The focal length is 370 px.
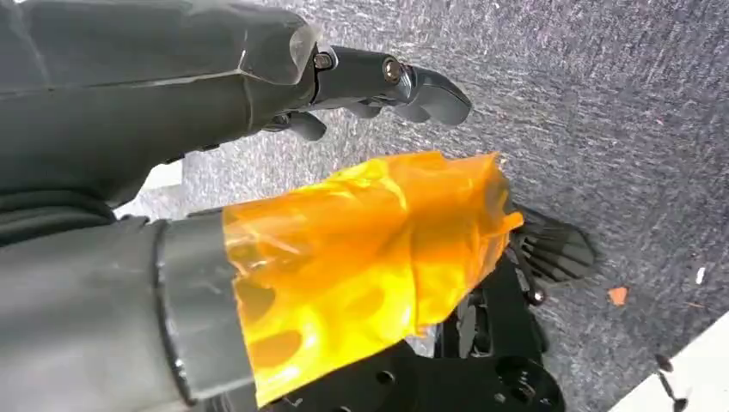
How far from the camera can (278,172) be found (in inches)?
38.09

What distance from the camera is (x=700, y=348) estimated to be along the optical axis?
490 mm

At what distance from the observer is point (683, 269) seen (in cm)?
49.2

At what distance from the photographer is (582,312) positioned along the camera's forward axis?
1.920 ft

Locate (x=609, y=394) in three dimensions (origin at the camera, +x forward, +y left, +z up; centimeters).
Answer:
(59.0, -38.8, -30.3)

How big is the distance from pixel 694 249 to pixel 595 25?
1.074ft

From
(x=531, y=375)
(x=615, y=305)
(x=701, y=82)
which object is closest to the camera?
(x=531, y=375)

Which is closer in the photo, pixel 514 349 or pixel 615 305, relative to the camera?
pixel 514 349

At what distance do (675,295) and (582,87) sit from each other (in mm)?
318

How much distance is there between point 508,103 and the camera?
586 millimetres

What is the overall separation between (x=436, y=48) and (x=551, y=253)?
1.294 feet

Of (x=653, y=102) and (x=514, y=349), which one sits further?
(x=653, y=102)

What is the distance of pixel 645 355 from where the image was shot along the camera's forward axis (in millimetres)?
545

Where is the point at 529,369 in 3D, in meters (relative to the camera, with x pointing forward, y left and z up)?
(0.297, -0.129, -0.132)

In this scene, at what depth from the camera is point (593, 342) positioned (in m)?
0.585

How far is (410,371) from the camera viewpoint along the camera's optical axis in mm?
210

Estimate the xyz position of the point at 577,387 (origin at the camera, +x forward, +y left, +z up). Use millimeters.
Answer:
(620, -351, -306)

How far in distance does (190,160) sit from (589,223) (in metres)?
1.169

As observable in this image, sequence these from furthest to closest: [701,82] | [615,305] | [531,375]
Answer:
[615,305], [701,82], [531,375]

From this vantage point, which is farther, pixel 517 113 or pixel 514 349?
pixel 517 113

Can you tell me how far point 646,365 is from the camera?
547 millimetres

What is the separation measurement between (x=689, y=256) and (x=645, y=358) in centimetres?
17.3

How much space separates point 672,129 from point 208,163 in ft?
3.741
